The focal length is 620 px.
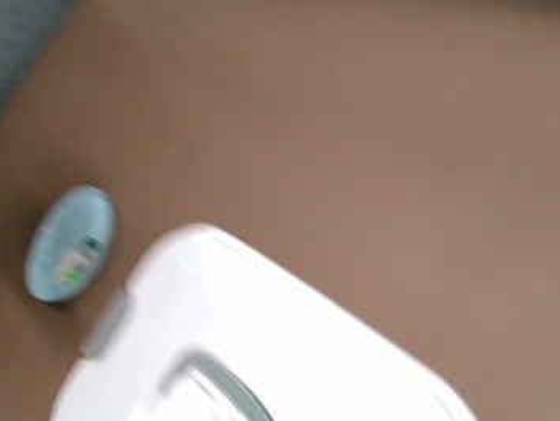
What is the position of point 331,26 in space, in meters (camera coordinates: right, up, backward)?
(0.060, 0.223, -0.770)

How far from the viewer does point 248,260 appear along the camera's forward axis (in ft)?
1.45

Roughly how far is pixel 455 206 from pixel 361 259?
9.4cm

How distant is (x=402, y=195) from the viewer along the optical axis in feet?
1.93

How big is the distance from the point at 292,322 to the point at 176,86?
62.6 centimetres

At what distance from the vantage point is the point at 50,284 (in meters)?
0.87

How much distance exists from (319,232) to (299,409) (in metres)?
0.28

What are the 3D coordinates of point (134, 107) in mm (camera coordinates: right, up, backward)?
(-237, 167, -991)

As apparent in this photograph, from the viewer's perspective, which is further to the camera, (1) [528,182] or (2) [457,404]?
(1) [528,182]

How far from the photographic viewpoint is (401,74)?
2.164 ft

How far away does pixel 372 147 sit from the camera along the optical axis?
636mm

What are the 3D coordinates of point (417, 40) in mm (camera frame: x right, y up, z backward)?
(141, 177, -671)

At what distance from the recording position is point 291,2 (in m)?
0.85

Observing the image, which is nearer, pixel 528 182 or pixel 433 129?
pixel 528 182

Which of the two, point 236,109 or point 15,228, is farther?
point 15,228

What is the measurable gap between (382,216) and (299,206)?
0.10 meters

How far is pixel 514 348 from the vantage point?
1.515 ft

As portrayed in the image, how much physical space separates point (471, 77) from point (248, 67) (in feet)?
1.09

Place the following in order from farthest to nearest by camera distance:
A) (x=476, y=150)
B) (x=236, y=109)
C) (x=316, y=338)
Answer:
(x=236, y=109) → (x=476, y=150) → (x=316, y=338)

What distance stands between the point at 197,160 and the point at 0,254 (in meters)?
0.49

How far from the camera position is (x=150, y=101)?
96.8 cm

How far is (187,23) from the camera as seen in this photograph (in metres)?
1.01

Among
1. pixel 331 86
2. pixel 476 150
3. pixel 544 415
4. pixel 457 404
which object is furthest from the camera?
pixel 331 86
